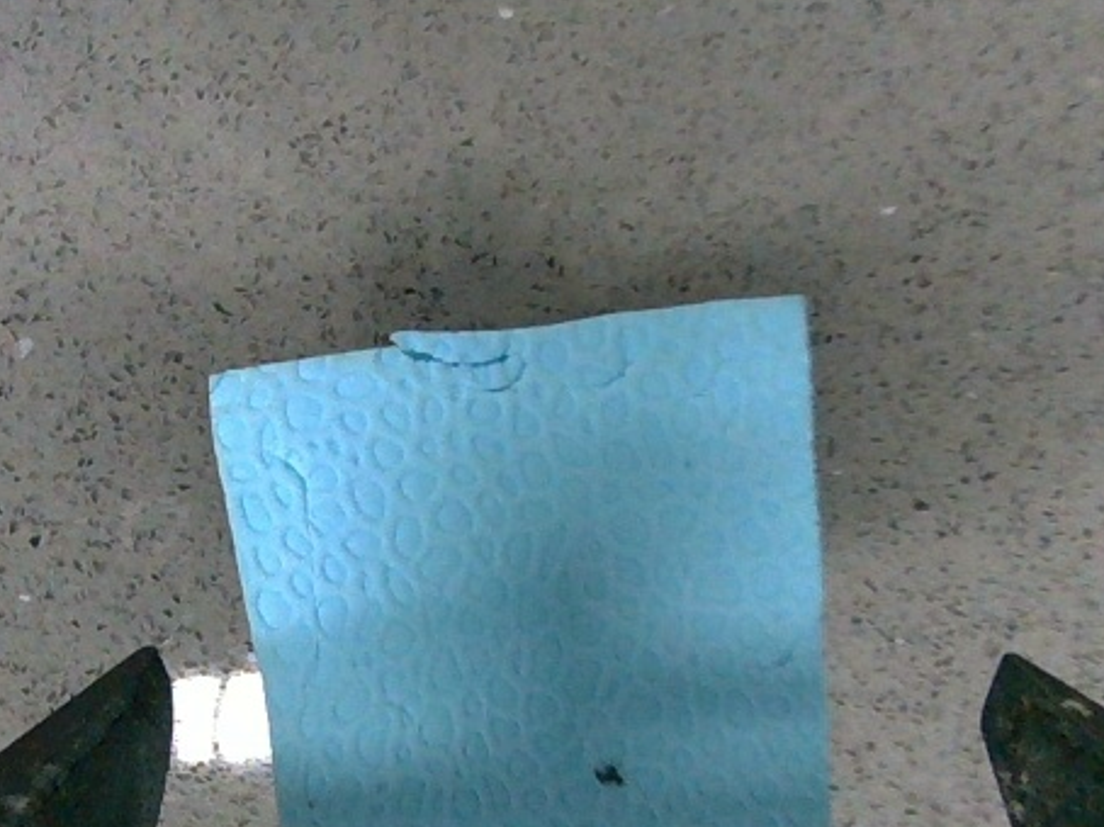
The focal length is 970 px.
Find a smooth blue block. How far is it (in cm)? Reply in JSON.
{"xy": [526, 548], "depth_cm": 9.8}
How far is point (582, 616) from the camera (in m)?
0.099
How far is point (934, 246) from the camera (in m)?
0.219
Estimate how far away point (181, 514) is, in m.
0.214
